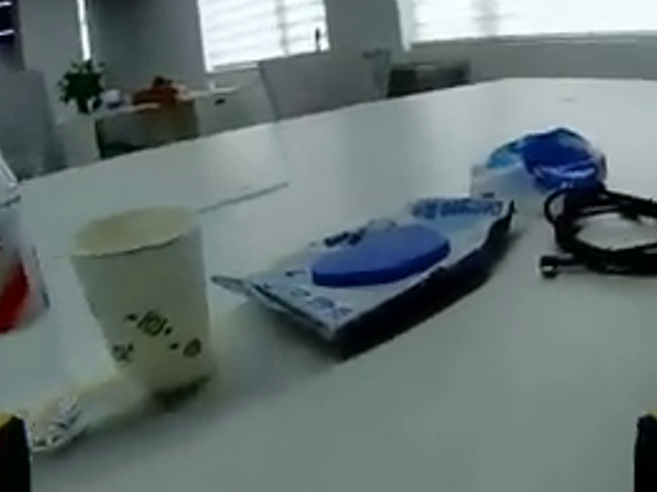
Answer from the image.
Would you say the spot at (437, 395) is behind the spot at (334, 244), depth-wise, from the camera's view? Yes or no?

No

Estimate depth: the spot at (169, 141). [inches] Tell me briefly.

141.6 inches.

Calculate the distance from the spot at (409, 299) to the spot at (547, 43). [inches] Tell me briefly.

93.9 inches or so.

